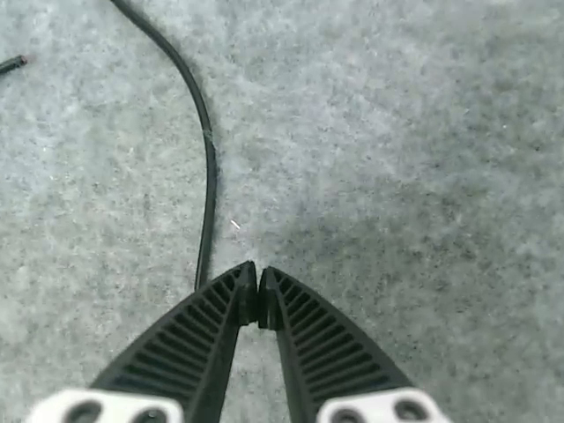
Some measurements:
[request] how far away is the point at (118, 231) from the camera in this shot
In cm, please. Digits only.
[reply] 16.9
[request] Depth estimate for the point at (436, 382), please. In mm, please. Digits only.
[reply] 151
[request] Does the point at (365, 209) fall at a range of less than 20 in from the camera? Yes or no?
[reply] yes
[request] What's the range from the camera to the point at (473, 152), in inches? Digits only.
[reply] 6.2
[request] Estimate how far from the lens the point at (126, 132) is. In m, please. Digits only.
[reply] 0.173
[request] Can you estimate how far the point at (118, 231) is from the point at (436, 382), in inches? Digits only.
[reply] 5.5
